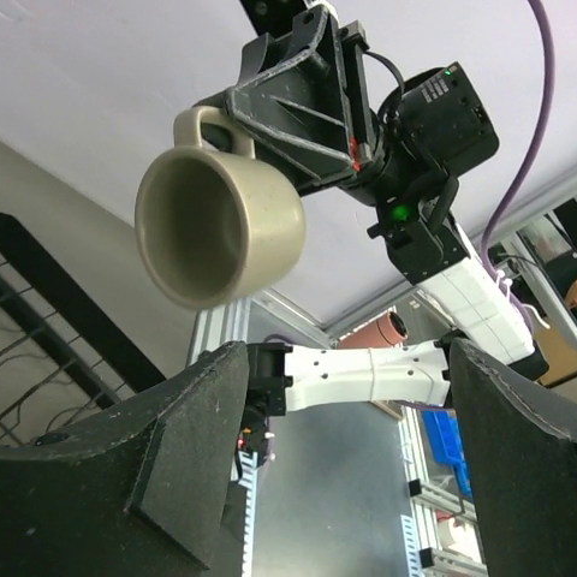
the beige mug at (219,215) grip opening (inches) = 2.7
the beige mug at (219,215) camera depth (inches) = 8.8
